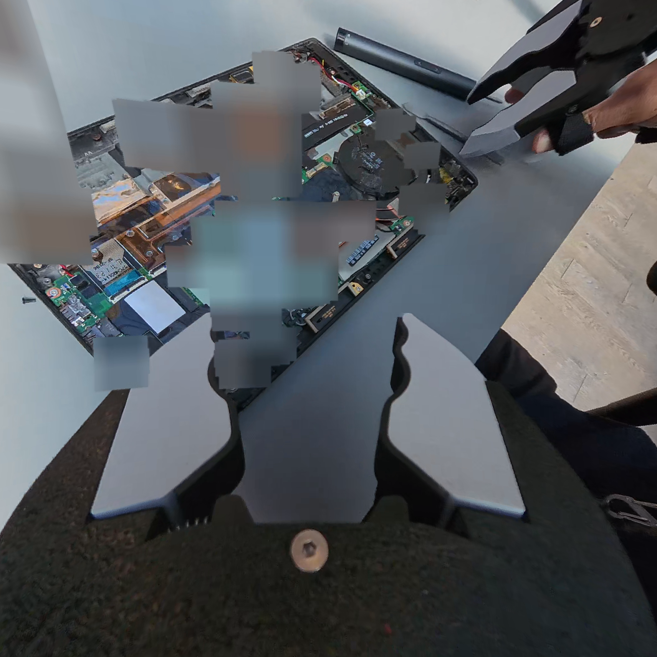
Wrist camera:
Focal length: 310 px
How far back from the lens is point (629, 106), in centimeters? It's about 25.1 cm away.
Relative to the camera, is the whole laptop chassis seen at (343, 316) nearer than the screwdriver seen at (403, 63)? Yes.
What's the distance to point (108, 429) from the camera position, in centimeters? Close to 7.0 cm.
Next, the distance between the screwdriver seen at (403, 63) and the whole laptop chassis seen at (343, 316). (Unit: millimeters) Roughly 288 mm in a straight line.
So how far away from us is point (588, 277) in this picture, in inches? About 60.3 in from the camera.
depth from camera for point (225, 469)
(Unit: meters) The depth is 0.067 m.
